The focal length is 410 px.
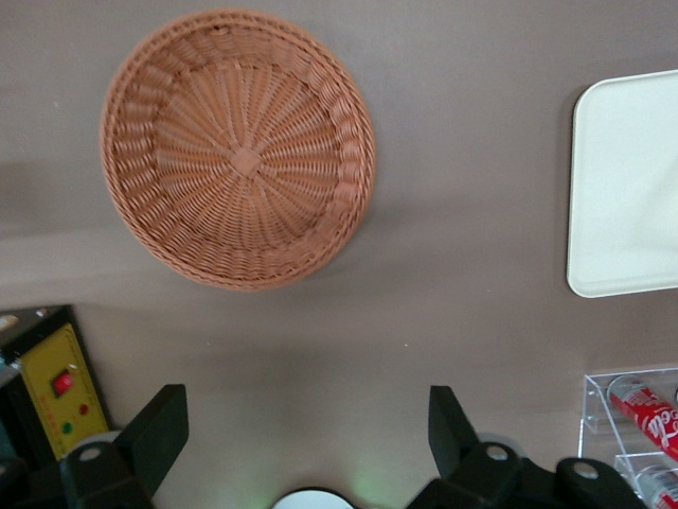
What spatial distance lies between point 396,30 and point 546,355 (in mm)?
465

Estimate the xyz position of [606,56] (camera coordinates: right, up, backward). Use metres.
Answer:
(0.296, 0.227, -0.456)

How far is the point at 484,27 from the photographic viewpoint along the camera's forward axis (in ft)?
1.467

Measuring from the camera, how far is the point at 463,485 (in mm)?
90

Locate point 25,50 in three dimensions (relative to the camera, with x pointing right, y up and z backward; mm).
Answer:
(-351, 233, -456)

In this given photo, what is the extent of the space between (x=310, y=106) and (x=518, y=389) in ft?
1.575

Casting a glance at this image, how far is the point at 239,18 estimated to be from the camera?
15.67 inches

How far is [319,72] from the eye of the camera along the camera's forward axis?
42.6cm

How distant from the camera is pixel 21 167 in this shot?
0.495 m

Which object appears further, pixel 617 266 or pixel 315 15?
pixel 617 266

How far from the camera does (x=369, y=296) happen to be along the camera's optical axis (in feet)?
1.791

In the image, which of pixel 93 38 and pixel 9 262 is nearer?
pixel 93 38

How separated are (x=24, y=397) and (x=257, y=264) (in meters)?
0.298

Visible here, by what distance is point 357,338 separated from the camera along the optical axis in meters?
0.566

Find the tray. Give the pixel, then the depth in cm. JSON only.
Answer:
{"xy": [625, 180], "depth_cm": 49.6}

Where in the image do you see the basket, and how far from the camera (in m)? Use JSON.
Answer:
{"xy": [238, 148], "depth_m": 0.478}

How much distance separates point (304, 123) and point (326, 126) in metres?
0.026

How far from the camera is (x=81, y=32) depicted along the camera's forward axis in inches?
17.73

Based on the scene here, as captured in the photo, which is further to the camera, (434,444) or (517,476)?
(434,444)
